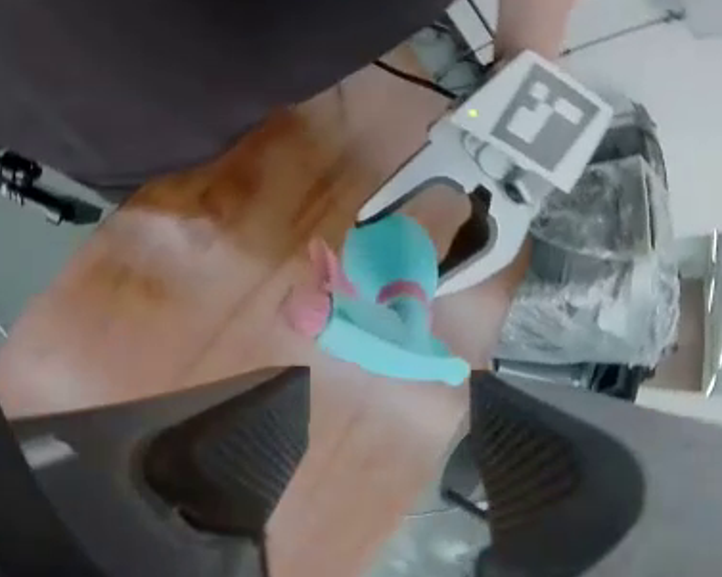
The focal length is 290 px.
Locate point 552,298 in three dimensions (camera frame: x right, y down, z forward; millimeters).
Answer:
(555, 48, 752)

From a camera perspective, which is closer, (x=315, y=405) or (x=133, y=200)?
(x=133, y=200)

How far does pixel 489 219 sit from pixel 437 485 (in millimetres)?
1950

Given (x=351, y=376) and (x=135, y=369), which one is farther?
(x=351, y=376)

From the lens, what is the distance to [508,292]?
0.565 m

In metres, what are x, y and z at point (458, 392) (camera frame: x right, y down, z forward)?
(0.169, 0.189, 0.501)

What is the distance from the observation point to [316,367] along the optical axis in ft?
1.190

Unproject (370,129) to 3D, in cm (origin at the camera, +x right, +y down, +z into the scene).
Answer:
(1.1, -23.0, 37.9)

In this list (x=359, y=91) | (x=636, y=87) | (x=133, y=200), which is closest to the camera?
(x=133, y=200)

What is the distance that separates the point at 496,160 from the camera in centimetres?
17.5

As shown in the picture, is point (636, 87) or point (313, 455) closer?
point (313, 455)

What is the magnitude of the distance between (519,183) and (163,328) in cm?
34.3

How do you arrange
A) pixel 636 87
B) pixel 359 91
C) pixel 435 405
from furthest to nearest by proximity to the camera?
pixel 636 87
pixel 435 405
pixel 359 91

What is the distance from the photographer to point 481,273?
0.237 meters

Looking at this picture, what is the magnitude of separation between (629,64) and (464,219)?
155.4cm

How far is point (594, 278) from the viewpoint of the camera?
64.6 cm

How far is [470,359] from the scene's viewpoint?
508mm

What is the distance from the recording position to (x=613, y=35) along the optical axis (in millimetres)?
747

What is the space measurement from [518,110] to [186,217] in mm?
310

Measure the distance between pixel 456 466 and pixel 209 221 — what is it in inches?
79.29

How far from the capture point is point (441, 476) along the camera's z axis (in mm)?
1648

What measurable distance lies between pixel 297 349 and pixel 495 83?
328 millimetres

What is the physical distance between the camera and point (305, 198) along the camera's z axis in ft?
1.118
